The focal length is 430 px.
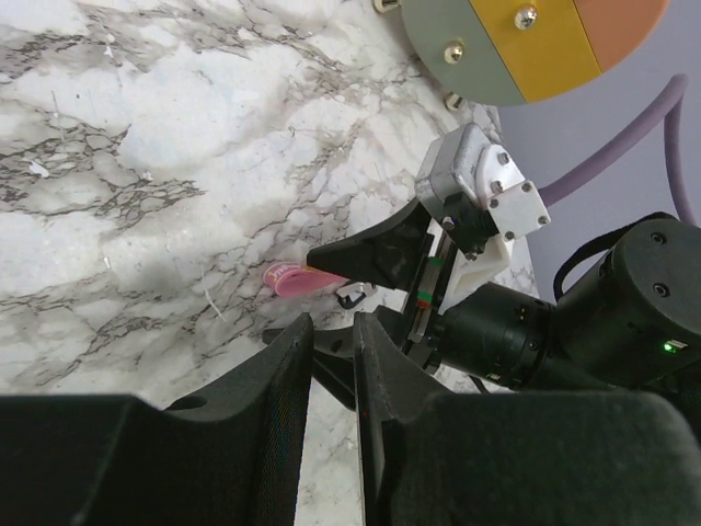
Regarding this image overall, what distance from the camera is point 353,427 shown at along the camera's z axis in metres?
0.361

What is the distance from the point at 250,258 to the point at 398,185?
0.678ft

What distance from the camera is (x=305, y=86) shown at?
14.60 inches

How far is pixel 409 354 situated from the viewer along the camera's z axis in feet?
0.727

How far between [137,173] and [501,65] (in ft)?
1.294

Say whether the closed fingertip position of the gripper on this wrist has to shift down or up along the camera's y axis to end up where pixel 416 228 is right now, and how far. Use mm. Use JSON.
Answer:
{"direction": "up", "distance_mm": 43}

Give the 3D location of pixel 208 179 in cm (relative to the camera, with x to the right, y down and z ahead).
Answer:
(-9.9, -6.1, 29.1)

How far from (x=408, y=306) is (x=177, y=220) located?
15.7cm

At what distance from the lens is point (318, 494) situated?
0.326m

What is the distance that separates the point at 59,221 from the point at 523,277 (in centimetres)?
61.6

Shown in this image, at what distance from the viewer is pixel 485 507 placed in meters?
0.028

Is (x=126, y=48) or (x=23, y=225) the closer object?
(x=23, y=225)

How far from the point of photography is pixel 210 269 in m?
0.284

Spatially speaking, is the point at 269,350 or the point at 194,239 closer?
the point at 269,350

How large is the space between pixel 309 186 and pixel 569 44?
308 millimetres

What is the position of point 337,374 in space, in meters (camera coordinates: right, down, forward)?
(-0.010, 0.065, 0.266)

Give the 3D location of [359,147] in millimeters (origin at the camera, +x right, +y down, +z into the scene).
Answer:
(5, -117, 416)

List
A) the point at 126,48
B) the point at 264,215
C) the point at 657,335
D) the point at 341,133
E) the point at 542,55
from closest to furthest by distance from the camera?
1. the point at 657,335
2. the point at 126,48
3. the point at 264,215
4. the point at 341,133
5. the point at 542,55

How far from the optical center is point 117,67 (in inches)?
10.04

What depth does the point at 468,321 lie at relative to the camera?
22.7 cm

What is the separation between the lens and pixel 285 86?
35.3 centimetres

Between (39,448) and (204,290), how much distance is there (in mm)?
259

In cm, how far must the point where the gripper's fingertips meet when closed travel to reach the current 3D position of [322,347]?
9.9

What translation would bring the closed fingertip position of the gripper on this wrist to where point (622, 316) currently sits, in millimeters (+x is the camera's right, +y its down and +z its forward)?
(118, 1, 27)

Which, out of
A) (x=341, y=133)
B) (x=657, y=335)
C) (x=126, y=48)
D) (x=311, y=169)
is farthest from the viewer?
(x=341, y=133)

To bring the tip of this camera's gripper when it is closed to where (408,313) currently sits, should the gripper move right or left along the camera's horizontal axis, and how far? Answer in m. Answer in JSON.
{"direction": "right", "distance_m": 0.033}

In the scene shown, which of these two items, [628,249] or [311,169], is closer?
[628,249]
